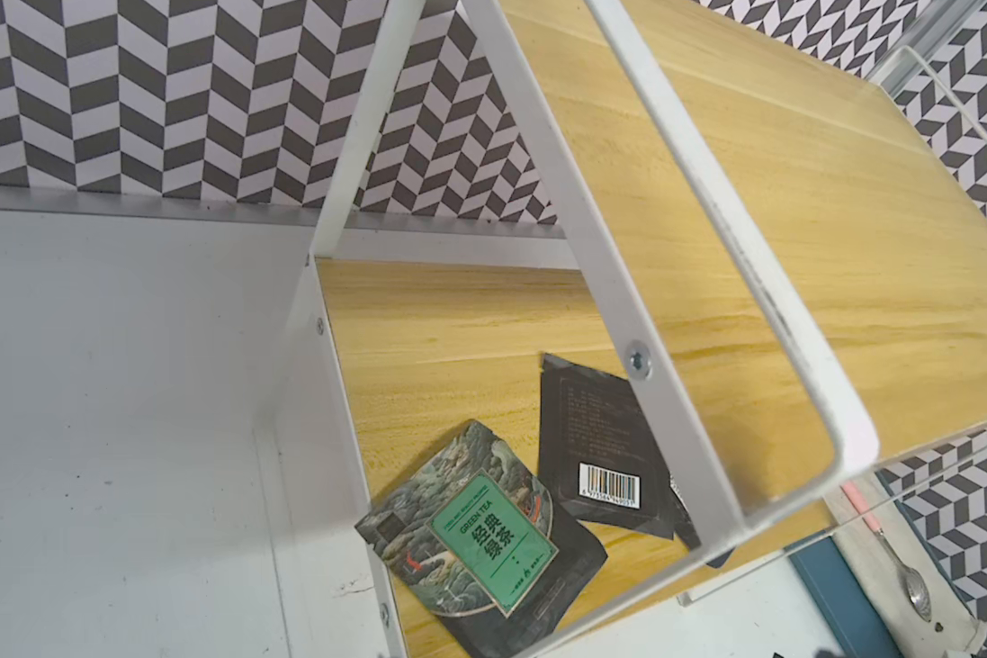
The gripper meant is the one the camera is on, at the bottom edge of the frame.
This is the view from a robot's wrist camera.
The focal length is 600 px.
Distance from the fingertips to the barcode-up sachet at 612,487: 21.5 centimetres.
